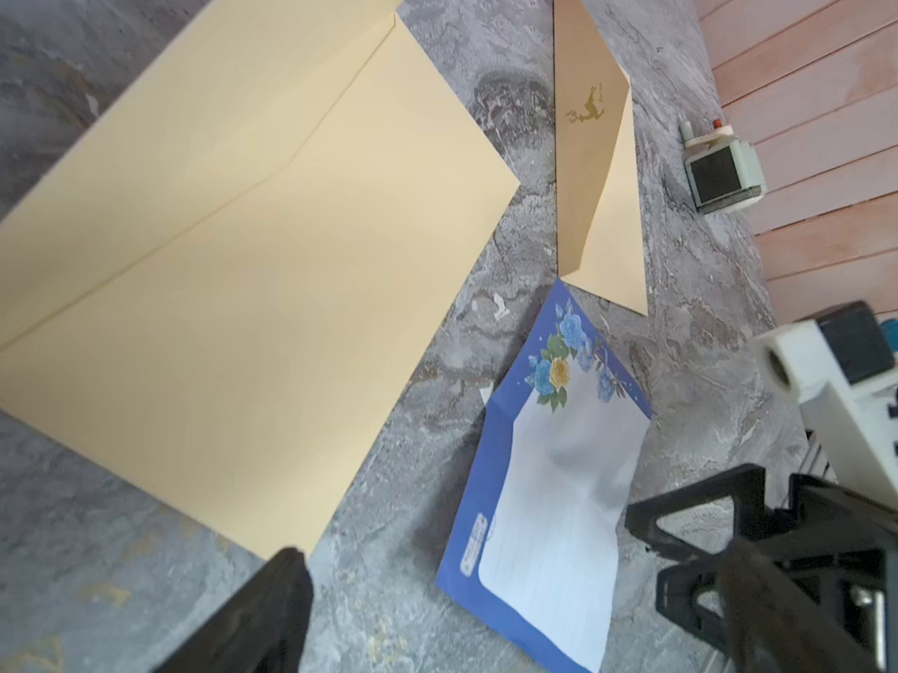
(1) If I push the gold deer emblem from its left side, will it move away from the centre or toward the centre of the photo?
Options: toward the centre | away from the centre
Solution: away from the centre
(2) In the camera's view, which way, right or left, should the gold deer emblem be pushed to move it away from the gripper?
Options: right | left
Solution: right
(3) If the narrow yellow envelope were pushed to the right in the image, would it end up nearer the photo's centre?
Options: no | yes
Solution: no
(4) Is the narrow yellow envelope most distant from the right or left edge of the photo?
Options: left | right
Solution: left
